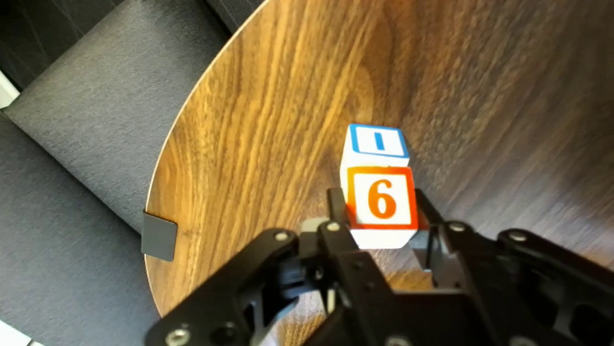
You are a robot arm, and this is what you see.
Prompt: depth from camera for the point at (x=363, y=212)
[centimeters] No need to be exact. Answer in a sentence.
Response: Seen from the camera, the point at (x=363, y=212) lies at a depth of 15 cm.

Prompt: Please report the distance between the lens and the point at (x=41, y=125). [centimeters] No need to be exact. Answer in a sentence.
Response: Looking through the camera, the point at (x=41, y=125) is about 108 cm away.

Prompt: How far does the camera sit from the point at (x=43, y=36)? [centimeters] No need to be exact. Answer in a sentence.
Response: In camera coordinates, the point at (x=43, y=36) has a depth of 133 cm.

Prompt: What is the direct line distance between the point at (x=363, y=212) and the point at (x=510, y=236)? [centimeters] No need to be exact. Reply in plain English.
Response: Straight-line distance, the point at (x=363, y=212) to the point at (x=510, y=236): 5 cm.

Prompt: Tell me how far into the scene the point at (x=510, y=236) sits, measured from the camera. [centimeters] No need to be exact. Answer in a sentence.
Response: Measured from the camera, the point at (x=510, y=236) is 12 cm away.

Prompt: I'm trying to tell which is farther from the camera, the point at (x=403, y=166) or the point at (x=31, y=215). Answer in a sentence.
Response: From the camera's viewpoint, the farther of the point at (x=403, y=166) and the point at (x=31, y=215) is the point at (x=31, y=215).

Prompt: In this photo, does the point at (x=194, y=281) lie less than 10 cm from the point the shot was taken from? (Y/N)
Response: N

